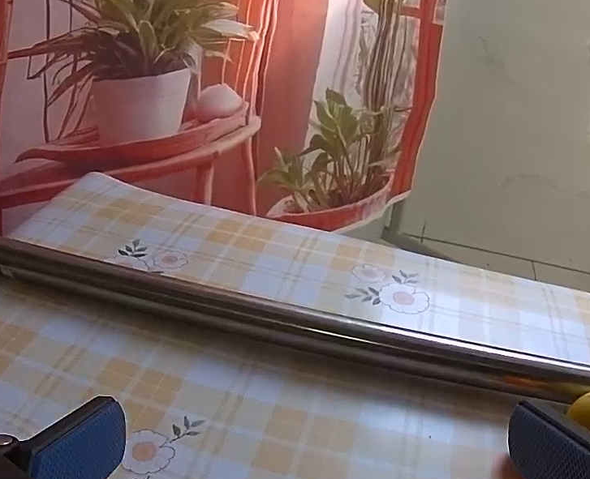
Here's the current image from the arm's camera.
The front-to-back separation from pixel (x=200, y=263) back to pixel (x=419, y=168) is 0.96 m.
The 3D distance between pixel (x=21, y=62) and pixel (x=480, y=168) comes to 1.11 m.
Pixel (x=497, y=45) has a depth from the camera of 1.27 m.
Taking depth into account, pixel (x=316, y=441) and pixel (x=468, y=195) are 1.21 m apart.
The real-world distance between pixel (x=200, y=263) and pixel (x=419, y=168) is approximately 1.05 m.
